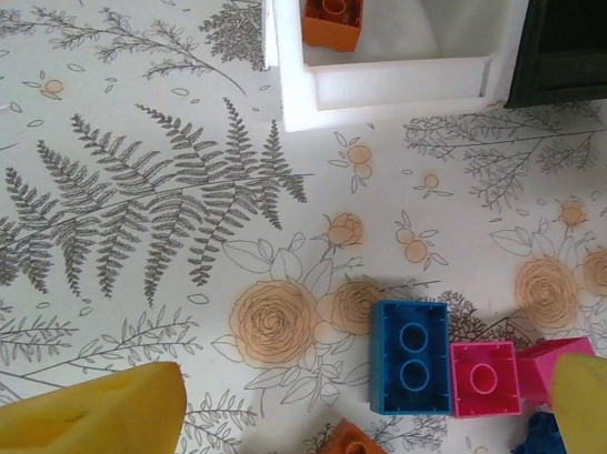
**Question:** Which way should a virtual pan shift the view, right or left, so that the pink brick seen at column 485, row 384 drifts toward the centre?
**Answer:** right

**Question:** After flipping this image so top swaps with bottom, is the pink brick seen at column 485, row 384 on the right or left?
**Answer:** right

